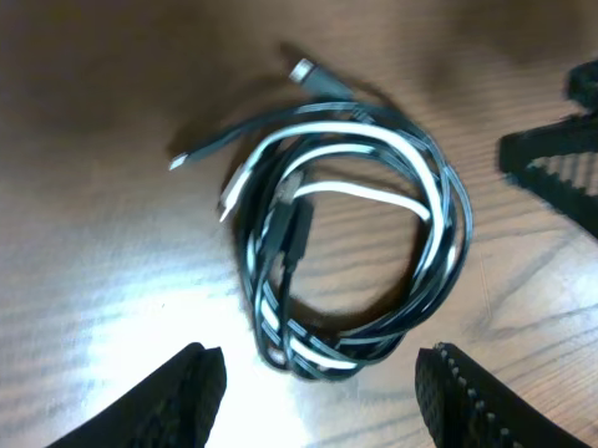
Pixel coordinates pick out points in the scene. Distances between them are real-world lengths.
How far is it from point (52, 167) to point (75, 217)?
2.1cm

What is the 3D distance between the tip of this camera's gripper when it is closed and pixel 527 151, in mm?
110

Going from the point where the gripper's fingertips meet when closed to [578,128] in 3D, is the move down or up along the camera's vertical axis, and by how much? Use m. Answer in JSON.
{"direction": "up", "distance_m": 0.065}

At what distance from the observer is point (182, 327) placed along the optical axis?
0.187 metres

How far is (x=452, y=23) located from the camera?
8.40 inches

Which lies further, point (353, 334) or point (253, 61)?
point (353, 334)

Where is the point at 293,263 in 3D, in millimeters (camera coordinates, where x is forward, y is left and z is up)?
(188, 2, -18)

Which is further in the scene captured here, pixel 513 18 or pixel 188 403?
pixel 513 18

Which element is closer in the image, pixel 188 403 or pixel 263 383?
pixel 188 403

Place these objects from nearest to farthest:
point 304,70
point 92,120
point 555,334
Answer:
point 92,120, point 304,70, point 555,334

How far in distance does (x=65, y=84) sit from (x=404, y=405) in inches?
9.24

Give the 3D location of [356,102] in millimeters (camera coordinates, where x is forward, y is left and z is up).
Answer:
(192, -28, 58)

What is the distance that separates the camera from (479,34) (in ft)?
0.721

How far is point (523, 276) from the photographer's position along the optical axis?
0.840ft

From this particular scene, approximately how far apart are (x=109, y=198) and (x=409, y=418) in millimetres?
205

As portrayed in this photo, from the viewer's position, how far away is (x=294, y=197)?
187 millimetres

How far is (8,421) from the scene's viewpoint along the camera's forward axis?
0.552ft

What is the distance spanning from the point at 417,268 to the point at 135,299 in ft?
0.470

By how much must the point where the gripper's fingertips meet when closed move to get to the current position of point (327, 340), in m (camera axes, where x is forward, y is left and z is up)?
(0.116, -0.010, -0.027)

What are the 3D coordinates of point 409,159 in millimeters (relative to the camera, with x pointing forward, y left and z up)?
(197, -55, 32)

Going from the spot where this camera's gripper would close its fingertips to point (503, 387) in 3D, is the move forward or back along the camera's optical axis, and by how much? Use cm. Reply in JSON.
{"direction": "back", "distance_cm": 2.5}

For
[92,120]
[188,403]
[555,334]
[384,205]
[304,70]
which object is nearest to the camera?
[188,403]

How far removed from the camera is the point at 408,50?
206mm

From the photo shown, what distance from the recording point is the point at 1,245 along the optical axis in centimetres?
15.9

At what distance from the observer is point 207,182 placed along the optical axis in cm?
18.2

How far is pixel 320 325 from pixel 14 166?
5.89 inches

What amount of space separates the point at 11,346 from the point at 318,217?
138 millimetres
